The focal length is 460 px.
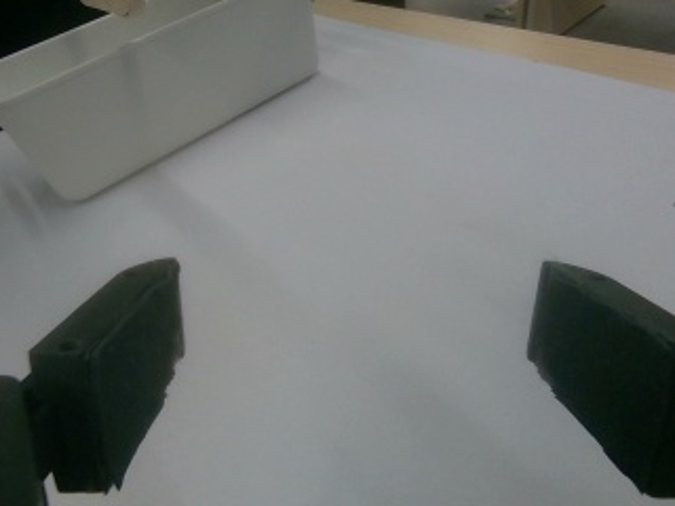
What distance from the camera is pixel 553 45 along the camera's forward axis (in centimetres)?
45.3

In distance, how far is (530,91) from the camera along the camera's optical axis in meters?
0.363

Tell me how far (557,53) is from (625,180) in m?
0.218

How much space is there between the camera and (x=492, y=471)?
0.597 ft

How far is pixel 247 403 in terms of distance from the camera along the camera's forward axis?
0.714 ft

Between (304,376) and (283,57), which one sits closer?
(304,376)

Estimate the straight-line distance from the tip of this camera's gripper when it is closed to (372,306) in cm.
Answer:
13.6

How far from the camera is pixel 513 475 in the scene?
7.08 inches

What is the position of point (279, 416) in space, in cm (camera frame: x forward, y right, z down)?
(21.1, -2.7, 7.6)

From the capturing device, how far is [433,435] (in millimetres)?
195

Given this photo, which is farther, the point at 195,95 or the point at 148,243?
the point at 195,95

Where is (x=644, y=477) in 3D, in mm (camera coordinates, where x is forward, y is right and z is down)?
(73, 47, 35)

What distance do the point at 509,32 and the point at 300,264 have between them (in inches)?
14.99

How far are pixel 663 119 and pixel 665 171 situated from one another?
0.058 metres

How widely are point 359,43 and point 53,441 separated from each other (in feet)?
1.587

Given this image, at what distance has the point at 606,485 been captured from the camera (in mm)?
173

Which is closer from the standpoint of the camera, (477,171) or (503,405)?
(503,405)

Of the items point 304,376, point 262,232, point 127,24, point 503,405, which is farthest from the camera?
point 127,24

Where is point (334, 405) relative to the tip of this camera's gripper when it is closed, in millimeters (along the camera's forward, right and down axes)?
(98, -5, 64)

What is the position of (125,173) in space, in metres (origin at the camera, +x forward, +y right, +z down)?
(0.363, -0.173, -0.064)

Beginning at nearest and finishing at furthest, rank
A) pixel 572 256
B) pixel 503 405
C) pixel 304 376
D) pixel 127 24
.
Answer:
pixel 503 405
pixel 304 376
pixel 572 256
pixel 127 24

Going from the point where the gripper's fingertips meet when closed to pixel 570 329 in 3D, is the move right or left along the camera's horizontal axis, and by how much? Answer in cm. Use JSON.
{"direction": "right", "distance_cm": 4.0}

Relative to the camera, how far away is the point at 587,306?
8.2cm

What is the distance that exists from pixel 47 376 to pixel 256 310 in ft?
0.638

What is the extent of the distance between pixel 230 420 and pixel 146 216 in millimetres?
183

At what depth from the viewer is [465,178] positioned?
1.001 ft

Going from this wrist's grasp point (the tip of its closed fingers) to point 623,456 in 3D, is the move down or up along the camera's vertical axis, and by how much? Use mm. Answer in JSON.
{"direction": "down", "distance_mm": 27}
